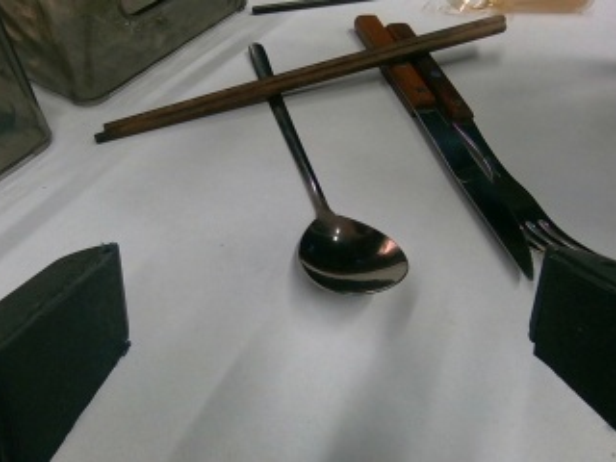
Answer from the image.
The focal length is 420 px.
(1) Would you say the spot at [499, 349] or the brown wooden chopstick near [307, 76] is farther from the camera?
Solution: The brown wooden chopstick near [307, 76]
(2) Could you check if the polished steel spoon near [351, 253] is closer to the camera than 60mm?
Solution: Nope
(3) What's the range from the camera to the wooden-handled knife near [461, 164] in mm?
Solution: Approx. 199mm
